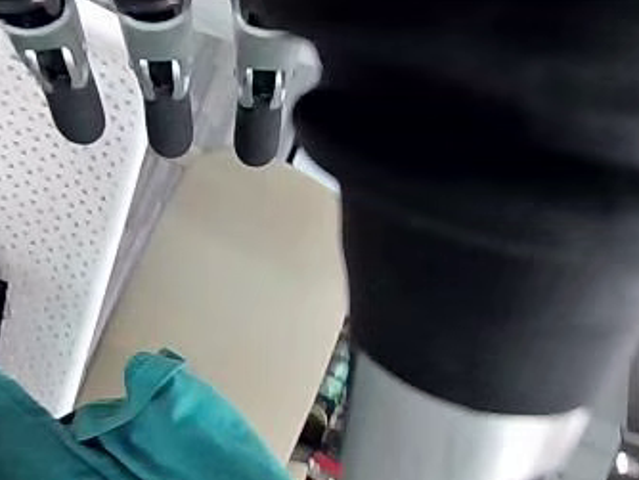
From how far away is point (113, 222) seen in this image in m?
0.399

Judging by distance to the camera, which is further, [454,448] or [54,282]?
[54,282]

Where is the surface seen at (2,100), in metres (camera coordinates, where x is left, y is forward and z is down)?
(0.227, 0.388, -0.100)

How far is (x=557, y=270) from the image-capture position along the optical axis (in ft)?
0.212

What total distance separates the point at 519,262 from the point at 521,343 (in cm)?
1.2

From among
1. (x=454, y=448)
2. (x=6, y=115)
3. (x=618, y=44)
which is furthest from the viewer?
(x=6, y=115)

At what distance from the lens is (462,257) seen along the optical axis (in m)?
0.066

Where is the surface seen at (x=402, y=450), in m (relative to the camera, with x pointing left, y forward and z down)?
(-0.011, 0.083, 0.030)

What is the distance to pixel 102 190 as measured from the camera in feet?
1.291

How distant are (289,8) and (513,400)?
55 mm

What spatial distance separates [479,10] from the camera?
5.4 cm

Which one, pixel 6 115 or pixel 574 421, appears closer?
pixel 574 421

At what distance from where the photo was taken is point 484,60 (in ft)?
0.185

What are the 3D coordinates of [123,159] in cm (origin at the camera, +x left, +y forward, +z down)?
(13.7, 38.7, -5.6)

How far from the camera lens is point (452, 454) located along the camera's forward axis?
0.267 feet

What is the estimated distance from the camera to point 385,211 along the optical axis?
0.067 m

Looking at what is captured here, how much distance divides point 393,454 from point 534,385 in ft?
0.074

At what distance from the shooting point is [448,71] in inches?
2.31

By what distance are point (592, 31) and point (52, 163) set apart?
40.2 cm

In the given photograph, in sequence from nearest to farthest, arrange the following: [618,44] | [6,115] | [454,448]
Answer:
[618,44], [454,448], [6,115]

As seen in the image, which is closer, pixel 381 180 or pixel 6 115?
pixel 381 180
